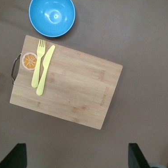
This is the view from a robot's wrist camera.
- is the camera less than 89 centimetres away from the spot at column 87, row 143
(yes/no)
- Yes.
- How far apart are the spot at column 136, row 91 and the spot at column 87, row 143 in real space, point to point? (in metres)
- I'd say 0.260 metres.
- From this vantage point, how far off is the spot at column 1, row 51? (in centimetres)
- About 57.9 centimetres from the camera.
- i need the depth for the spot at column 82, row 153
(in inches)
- Somewhere near 25.4 inches.
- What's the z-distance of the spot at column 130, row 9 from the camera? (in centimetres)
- Approximately 54.8 centimetres.
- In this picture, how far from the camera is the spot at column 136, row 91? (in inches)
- Maybe 23.6 inches.
